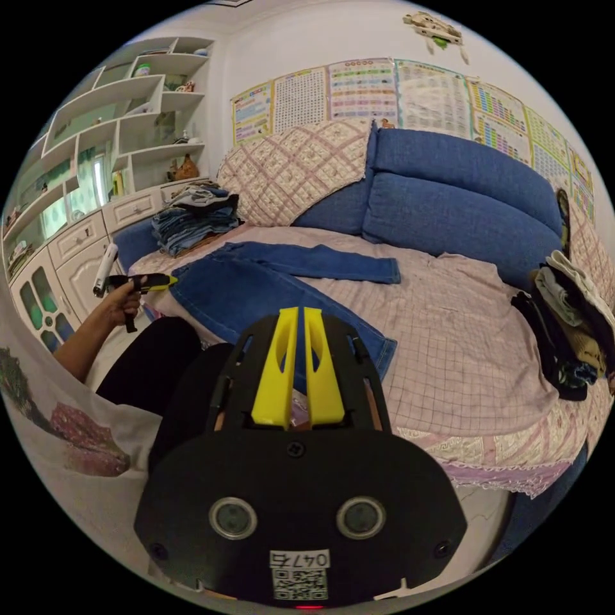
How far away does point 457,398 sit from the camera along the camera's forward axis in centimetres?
27.6

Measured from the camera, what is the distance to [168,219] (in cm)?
84.4

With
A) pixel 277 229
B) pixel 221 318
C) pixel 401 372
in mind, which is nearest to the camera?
pixel 401 372

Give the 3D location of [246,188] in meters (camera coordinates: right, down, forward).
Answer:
(-0.486, -0.951, 1.125)

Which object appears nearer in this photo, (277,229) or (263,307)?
(263,307)

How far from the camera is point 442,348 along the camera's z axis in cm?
36.5

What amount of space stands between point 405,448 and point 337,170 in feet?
3.85

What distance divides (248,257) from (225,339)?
14.34 inches

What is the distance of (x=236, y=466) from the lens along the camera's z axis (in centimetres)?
3.9

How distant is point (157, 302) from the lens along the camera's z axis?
1.895 feet

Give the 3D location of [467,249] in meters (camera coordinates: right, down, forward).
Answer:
(0.788, -0.321, 0.661)

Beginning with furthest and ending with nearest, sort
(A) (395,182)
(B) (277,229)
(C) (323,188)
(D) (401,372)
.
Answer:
(B) (277,229)
(C) (323,188)
(A) (395,182)
(D) (401,372)

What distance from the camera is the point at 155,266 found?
84.9 cm

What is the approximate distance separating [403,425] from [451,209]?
970mm

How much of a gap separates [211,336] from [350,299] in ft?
1.36

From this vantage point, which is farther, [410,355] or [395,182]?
[395,182]

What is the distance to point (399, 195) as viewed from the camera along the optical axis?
747 mm

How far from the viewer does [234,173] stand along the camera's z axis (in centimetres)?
115.3

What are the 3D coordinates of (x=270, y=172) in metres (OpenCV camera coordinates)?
(-0.273, -0.966, 1.001)

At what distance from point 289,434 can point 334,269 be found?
2.073ft

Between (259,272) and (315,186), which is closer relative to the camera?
(259,272)

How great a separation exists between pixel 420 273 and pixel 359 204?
0.55 m

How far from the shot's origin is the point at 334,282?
59.5cm
